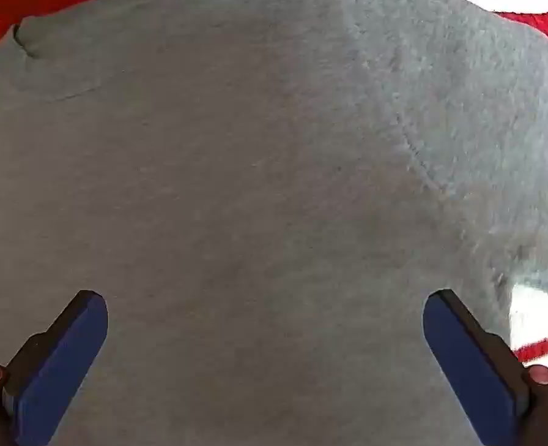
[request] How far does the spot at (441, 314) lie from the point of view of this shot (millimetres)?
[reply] approx. 103 mm
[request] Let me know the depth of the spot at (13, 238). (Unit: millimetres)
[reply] approx. 190 mm
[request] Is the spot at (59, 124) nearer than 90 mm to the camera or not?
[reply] no
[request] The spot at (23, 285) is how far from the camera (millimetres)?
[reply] approx. 185 mm
